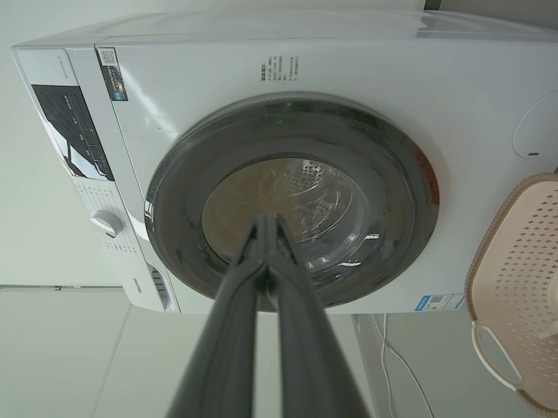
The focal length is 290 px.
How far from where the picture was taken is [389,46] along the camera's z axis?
35.0 centimetres

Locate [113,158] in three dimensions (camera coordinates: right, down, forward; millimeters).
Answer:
(-261, -79, 433)

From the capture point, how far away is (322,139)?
1.266ft

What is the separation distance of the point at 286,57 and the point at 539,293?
0.598 m

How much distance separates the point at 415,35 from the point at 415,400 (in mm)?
1178

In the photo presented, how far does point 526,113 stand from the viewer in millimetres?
419

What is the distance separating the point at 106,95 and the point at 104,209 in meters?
0.224

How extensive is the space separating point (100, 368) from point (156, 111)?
1343 mm

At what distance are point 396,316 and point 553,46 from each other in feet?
3.480

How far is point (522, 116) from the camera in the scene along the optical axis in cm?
42.1

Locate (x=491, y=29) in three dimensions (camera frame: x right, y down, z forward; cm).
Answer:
(30.2, -25.6, 40.9)

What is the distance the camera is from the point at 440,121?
1.365 feet

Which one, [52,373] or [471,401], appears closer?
[471,401]

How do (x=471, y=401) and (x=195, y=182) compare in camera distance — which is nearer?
(x=195, y=182)

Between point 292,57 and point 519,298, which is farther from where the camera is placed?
point 519,298

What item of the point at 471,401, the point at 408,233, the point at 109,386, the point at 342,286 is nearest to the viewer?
the point at 408,233

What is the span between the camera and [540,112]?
1.376 ft

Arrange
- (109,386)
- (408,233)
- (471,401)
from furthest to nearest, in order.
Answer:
(109,386) → (471,401) → (408,233)

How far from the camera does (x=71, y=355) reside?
125.5cm

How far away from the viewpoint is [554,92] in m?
0.401

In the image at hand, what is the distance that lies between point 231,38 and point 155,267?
0.471m

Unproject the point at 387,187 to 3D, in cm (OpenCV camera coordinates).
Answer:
(16.4, -3.3, 44.9)

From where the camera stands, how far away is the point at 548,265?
1.655 feet
